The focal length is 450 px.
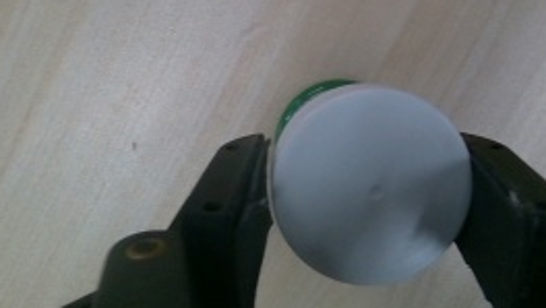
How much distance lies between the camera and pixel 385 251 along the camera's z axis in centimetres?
8.9

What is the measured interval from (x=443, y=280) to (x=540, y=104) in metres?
0.067

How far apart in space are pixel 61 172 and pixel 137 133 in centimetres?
2.6

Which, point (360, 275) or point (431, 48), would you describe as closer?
point (360, 275)

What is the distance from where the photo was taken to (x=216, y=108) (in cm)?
13.8

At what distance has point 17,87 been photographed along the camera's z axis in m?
0.136

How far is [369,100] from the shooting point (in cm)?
8.5

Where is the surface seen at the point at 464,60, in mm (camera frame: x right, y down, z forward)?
(60, -29, 136)

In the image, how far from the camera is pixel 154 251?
71 mm

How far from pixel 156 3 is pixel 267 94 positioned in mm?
41

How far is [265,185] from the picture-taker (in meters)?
0.092

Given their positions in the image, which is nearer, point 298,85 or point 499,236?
point 499,236

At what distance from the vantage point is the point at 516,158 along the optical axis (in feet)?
0.281

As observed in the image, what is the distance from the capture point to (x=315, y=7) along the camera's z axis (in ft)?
0.435

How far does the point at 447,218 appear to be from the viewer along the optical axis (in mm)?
88

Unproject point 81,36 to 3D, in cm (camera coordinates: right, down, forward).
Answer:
(-5.5, -3.4, 13.4)

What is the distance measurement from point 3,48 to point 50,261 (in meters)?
0.065

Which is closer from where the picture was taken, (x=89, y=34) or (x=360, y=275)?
(x=360, y=275)

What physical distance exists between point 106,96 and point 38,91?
19 mm

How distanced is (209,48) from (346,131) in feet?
0.213

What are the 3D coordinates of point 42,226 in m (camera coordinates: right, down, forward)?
(-0.070, 0.022, 0.145)
